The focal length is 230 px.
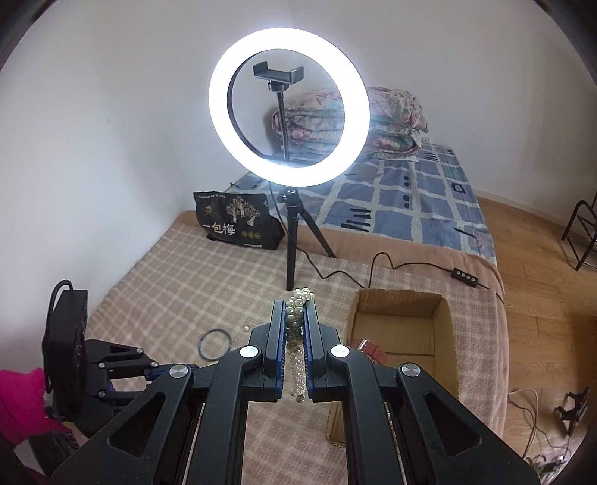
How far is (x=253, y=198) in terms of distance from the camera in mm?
495

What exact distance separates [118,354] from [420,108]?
127.7cm

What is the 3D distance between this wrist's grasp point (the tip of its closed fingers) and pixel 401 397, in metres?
0.081

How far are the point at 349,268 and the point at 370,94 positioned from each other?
804 mm

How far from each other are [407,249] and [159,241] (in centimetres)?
72.2

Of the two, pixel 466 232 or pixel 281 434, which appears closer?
pixel 281 434

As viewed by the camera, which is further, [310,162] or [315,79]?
[315,79]

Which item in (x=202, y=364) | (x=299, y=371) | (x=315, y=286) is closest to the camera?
(x=299, y=371)

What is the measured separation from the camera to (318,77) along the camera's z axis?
3.843 ft

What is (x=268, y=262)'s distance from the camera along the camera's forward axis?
530mm

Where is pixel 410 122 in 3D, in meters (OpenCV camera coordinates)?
(0.484, -0.520, 0.755)

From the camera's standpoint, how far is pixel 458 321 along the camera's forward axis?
338 mm

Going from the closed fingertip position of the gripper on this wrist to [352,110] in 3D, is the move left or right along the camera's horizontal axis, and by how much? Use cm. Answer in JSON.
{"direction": "right", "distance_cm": 6.9}

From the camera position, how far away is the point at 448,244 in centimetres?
50.8

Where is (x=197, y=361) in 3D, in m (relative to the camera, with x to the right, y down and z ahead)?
(-0.178, 0.209, 0.361)

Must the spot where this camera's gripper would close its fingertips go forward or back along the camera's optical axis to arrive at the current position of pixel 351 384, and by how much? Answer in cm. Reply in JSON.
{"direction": "back", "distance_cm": 6.8}

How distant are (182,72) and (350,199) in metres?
0.730

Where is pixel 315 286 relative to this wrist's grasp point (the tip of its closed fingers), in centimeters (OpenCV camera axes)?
(4.4, 4.2, 33.5)

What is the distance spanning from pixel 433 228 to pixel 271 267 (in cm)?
45.7

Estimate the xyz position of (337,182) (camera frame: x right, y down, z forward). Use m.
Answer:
(0.160, -0.243, 0.814)

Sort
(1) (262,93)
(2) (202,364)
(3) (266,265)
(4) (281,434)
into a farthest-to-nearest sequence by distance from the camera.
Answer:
(1) (262,93), (3) (266,265), (2) (202,364), (4) (281,434)

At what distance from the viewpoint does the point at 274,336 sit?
9.0cm

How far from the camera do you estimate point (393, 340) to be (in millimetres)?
343

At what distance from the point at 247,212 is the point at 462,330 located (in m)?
0.526

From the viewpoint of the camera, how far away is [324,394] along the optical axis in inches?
2.63

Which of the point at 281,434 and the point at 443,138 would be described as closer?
the point at 281,434

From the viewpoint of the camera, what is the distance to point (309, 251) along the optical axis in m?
0.541
